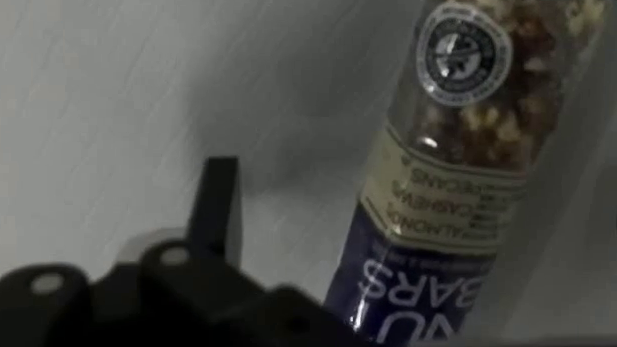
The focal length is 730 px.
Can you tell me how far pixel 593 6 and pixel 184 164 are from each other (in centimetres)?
9.5

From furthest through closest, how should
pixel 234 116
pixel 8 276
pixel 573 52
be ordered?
pixel 234 116
pixel 573 52
pixel 8 276

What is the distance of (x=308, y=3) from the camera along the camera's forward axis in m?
0.149

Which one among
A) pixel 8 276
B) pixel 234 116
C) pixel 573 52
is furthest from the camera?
pixel 234 116

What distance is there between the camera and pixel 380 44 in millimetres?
156

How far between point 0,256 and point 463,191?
11.7 cm

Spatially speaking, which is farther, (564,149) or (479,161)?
(564,149)

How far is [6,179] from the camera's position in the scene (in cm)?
17.4

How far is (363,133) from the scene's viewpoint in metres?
0.170

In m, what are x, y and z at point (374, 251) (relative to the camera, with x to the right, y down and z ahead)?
(0.015, 0.018, 0.171)

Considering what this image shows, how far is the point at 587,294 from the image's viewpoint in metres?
0.205

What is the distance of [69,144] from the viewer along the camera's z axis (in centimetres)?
16.8

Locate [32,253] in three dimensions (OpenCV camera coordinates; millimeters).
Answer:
(-70, 20, 188)

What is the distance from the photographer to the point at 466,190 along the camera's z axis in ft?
0.511

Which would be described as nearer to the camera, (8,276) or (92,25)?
(8,276)

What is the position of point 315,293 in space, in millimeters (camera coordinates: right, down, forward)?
(2, 32, 201)

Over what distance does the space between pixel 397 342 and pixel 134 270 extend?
85mm

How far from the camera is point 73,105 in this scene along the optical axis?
162 mm

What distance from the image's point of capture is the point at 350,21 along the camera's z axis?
152mm

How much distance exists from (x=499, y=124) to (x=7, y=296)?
0.094 metres

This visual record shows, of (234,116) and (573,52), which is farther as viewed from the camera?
(234,116)

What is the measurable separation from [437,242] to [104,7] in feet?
0.288

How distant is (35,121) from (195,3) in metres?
0.048
